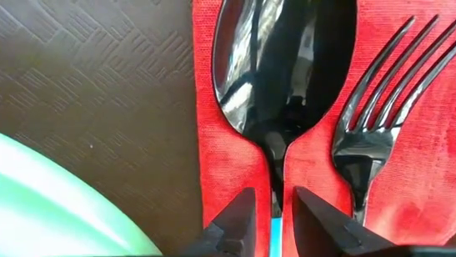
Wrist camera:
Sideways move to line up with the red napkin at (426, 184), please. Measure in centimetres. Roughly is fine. 6 to the right
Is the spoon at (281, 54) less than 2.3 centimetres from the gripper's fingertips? no
